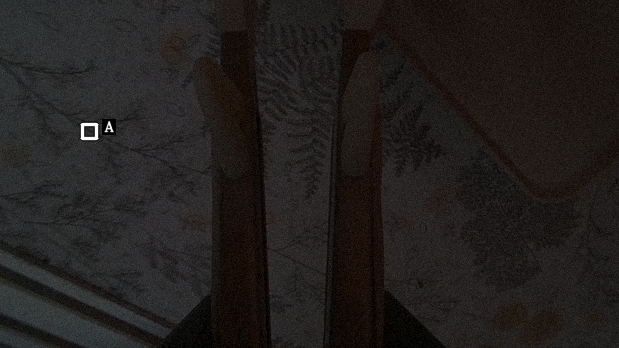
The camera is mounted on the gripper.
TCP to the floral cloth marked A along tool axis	11.8 cm
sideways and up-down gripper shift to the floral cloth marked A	10.1 cm left and 0.1 cm up
